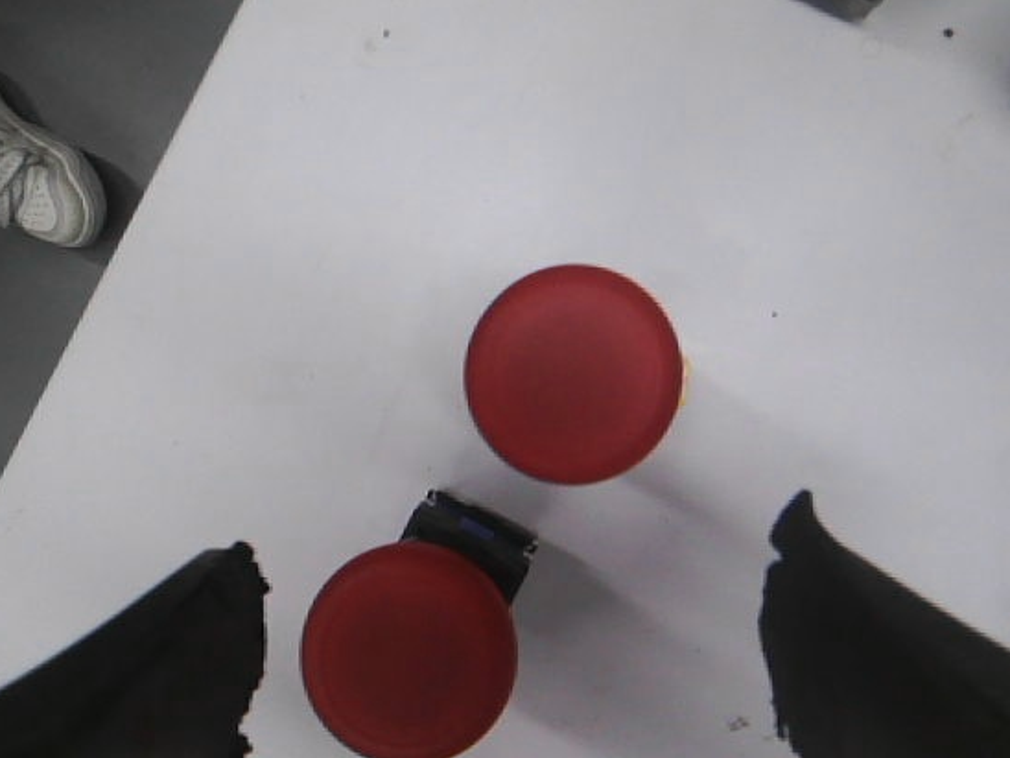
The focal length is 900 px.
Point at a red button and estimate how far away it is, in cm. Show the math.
Pixel: (408, 655)
Edge pixels: (303, 652), (515, 652)
Span in pixels = 515 - 303 = 212 px
Real span ~ 3.7 cm
Depth = focal length * real span / span in pixels = 900 * 3.7 / 212 = 15.7 cm
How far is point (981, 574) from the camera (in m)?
0.224
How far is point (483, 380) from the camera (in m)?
0.158
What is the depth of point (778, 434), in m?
0.227
